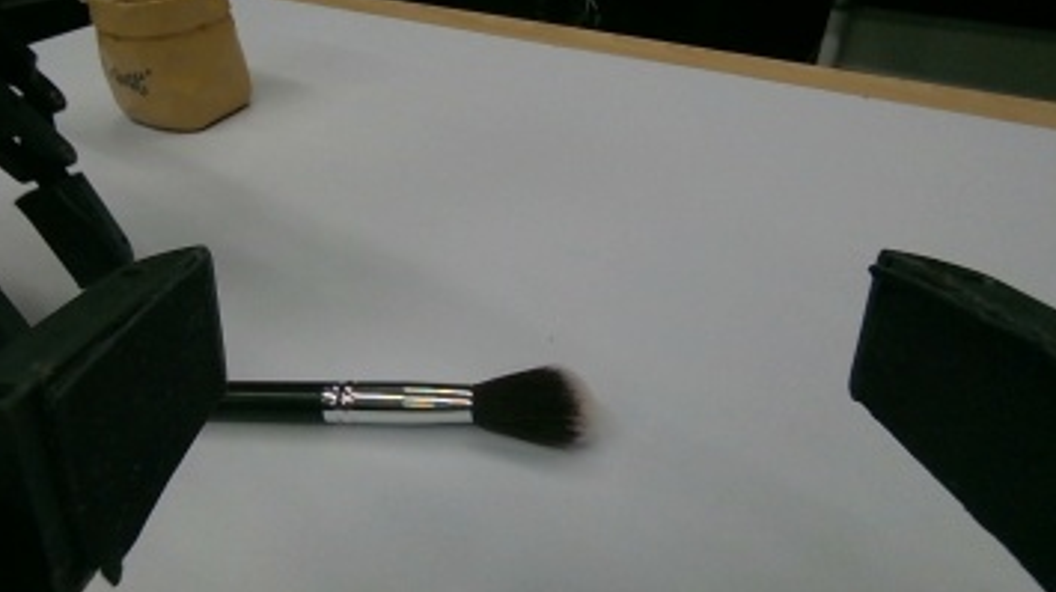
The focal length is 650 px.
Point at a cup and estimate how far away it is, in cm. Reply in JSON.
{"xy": [171, 49], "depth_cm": 35.2}
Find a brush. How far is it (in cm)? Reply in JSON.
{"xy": [414, 406], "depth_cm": 19.1}
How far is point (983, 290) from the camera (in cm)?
7.5
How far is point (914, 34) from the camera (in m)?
1.379
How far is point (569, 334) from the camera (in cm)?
22.5
